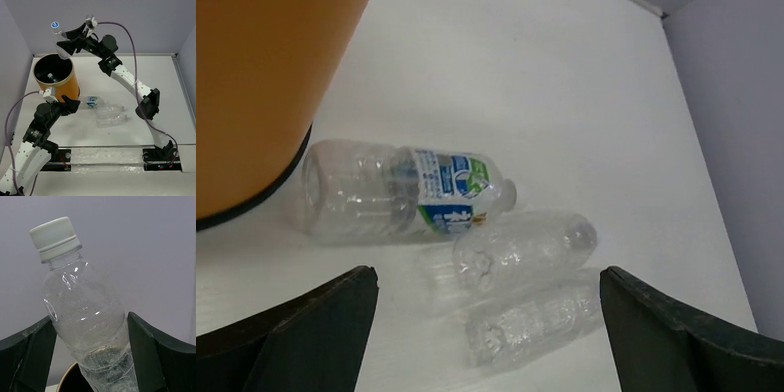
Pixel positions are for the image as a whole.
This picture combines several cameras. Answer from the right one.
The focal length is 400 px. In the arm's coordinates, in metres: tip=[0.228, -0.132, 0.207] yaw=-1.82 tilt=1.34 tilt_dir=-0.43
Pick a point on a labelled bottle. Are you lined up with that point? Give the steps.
Labelled bottle: pixel (404, 186)
Spot straight below the gripper: (341, 332)
Error right in the picture ~ 0.014 m
Error up in the picture ~ 0.099 m
Picture right, in the arm's axes = (cos(yaw), sin(yaw)) = (cos(-1.82), sin(-1.82)) = (-0.247, -0.969)
Picture up, in the arm's axes = (-sin(yaw), cos(yaw)) = (0.969, -0.247)
Move = error right * picture right + error up * picture up = 0.014 * (-0.247, -0.969) + 0.099 * (0.969, -0.247) = (0.092, -0.038) m
New position = tip + move = (0.228, -0.132) + (0.092, -0.038) = (0.320, -0.170) m
Length of the move = sqrt(0.092**2 + (-0.038)**2) = 0.100 m
Lined up (within 0.02 m)? 0.100 >= 0.02, so no
